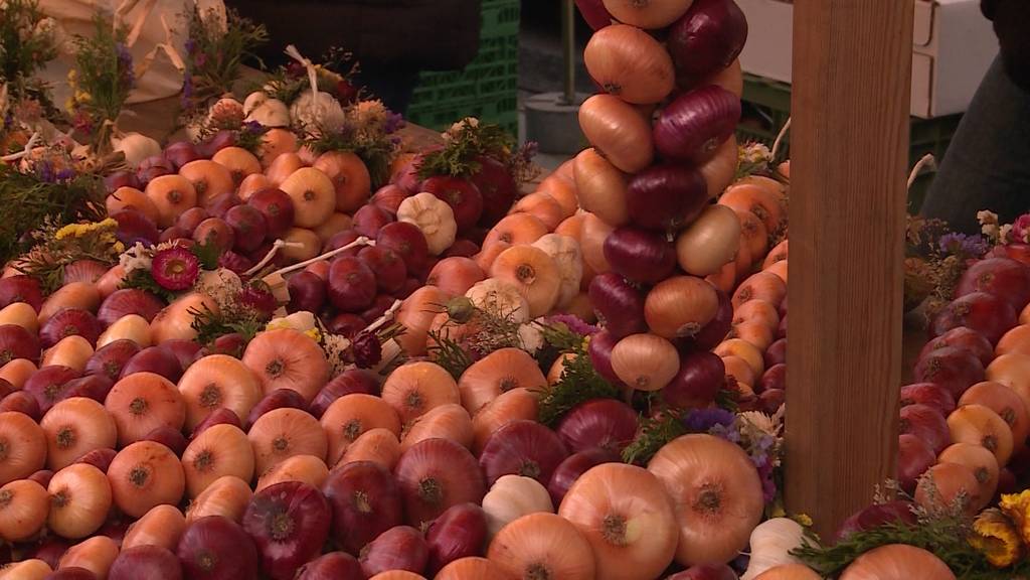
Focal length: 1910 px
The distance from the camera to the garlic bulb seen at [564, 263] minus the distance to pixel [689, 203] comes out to 0.42m.
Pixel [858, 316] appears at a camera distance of 1.22m.
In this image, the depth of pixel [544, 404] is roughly 1.38m.
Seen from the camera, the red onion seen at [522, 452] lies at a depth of 1.32m.
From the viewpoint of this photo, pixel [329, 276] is 1.72m away.
